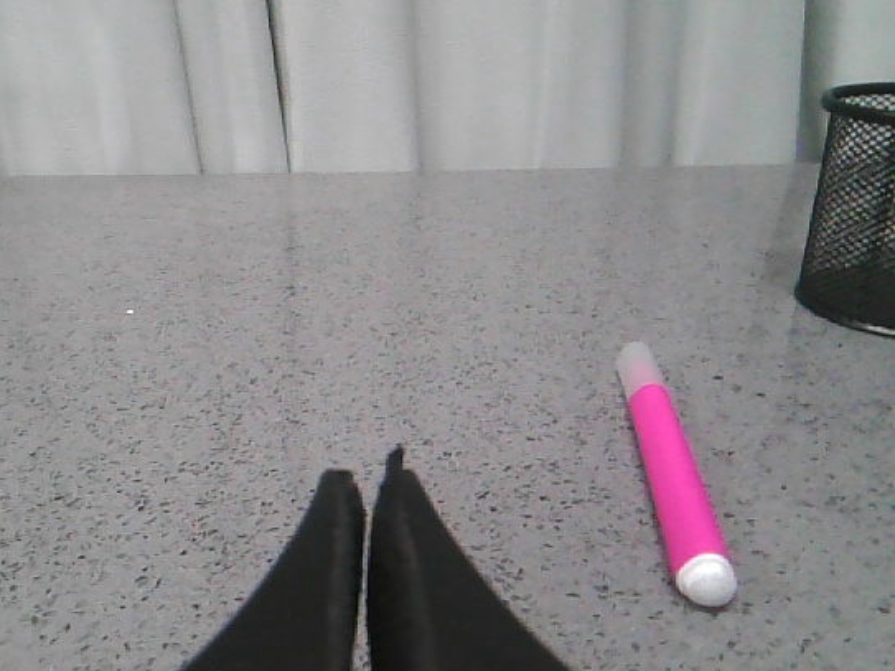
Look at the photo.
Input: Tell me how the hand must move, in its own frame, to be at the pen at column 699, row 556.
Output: Right: 3.5 inches, down: 2.7 inches, forward: 3.2 inches.
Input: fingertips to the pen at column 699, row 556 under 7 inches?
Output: Yes.
